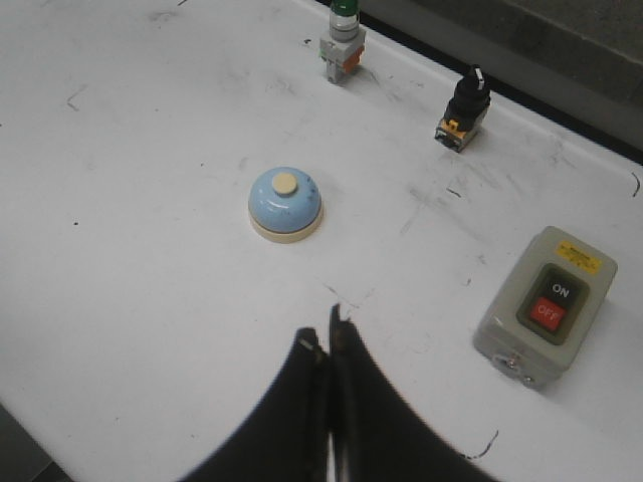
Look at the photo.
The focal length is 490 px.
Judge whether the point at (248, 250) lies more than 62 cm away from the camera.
no
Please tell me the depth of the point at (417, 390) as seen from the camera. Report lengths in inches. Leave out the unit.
13.7
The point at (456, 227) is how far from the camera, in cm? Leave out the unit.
41.7
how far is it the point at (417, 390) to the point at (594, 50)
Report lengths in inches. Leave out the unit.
11.9
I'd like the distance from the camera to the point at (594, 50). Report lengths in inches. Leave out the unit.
15.7
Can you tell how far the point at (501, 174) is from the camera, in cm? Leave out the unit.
44.5
